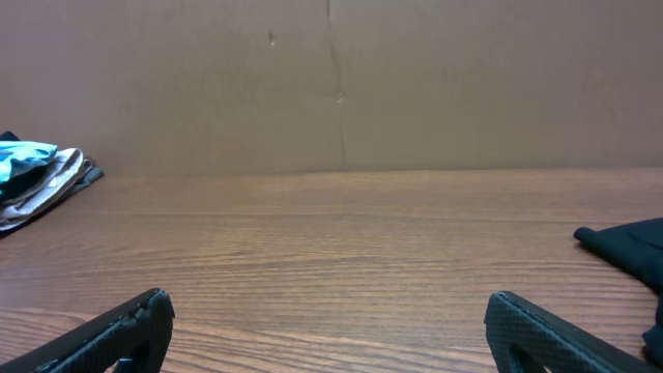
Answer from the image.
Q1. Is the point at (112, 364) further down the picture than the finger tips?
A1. Yes

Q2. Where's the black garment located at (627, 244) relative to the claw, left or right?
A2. Right

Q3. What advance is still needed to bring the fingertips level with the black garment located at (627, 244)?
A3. 9.0 inches

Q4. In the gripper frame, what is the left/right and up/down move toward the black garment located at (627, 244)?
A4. Right 12.5 inches and down 5.3 inches

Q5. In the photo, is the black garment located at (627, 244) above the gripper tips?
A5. Yes

